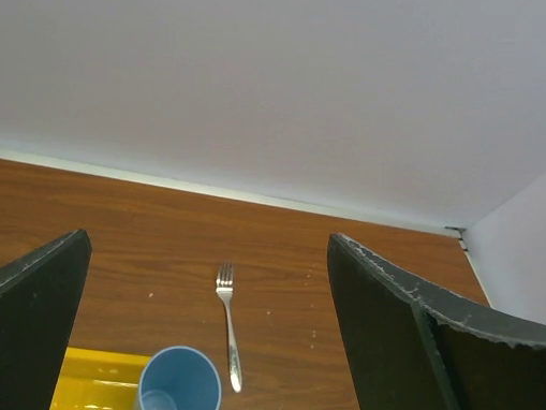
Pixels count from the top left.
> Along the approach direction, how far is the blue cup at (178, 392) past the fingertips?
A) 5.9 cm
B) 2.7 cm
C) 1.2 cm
A
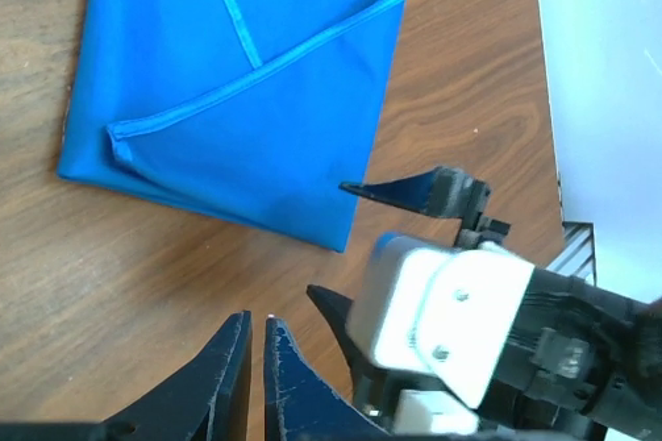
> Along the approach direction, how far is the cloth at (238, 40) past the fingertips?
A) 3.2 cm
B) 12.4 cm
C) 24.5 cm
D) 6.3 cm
C
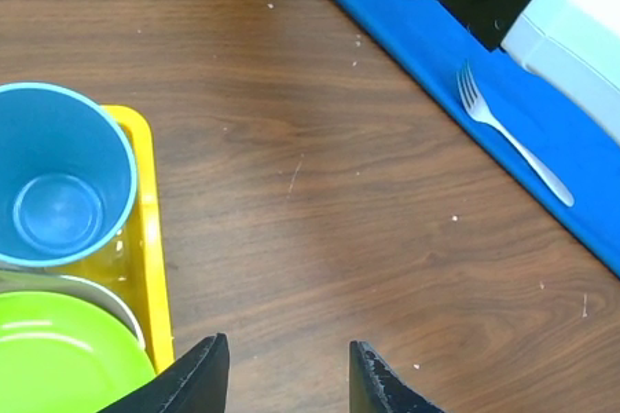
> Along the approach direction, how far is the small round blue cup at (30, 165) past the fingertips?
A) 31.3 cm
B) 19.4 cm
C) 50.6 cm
B
